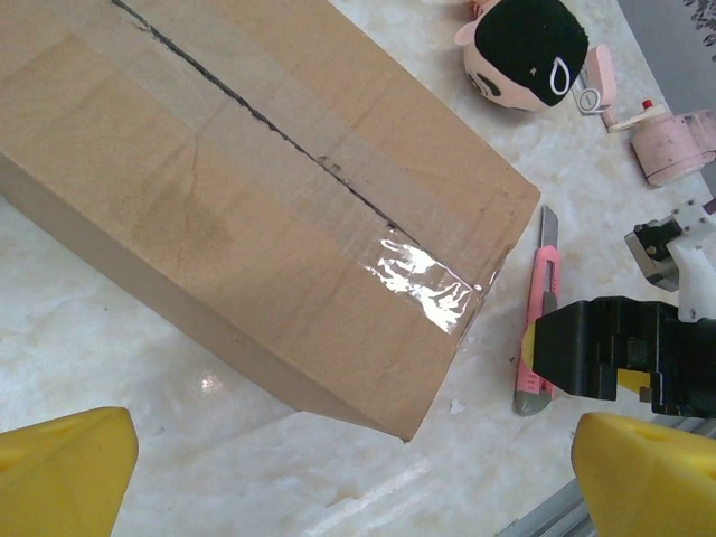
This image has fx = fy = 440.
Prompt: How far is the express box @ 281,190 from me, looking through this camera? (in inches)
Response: Its depth is about 6.3 in.

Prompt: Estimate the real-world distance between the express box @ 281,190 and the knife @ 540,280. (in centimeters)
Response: It comes to 31.7 cm.

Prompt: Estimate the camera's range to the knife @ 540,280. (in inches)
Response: It's 15.9 in away.

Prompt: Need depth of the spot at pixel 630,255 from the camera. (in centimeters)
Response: 46.8 cm or so.

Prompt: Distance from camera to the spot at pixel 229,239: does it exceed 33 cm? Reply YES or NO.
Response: NO

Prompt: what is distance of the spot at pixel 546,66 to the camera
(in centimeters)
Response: Looks like 36.7 cm.

